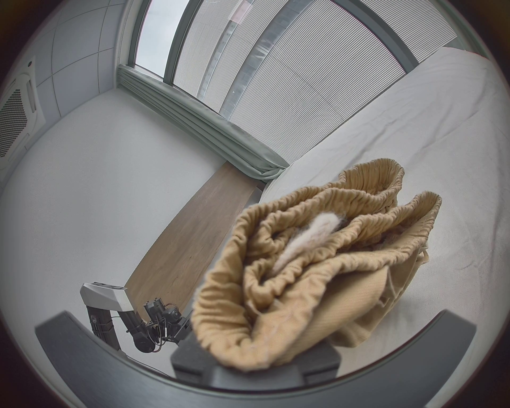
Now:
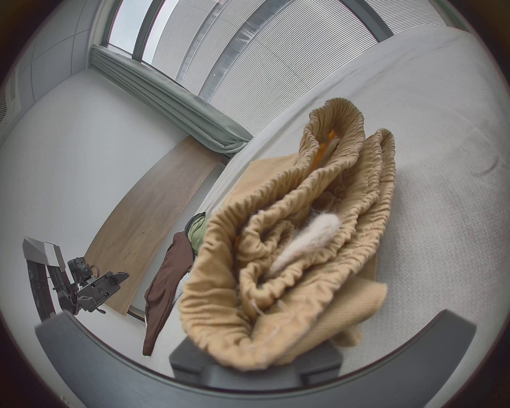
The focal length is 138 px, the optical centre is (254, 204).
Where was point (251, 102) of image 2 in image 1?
[287, 132]
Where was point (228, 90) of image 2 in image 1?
[264, 120]
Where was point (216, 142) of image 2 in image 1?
[253, 169]
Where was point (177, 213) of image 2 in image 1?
[221, 239]
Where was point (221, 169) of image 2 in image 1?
[258, 195]
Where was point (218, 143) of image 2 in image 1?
[255, 169]
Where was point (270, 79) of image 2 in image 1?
[305, 111]
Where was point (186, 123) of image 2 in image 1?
[224, 150]
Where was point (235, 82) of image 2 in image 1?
[272, 112]
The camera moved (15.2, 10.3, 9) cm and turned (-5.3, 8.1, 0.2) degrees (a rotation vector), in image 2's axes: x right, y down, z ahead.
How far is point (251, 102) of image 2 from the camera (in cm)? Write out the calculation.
Match in image 1: (287, 132)
Lens distortion: too large to triangulate
Depth: about 93.9 cm
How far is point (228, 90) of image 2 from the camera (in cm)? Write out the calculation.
Match in image 1: (264, 120)
Lens distortion: too large to triangulate
Depth: about 89.7 cm
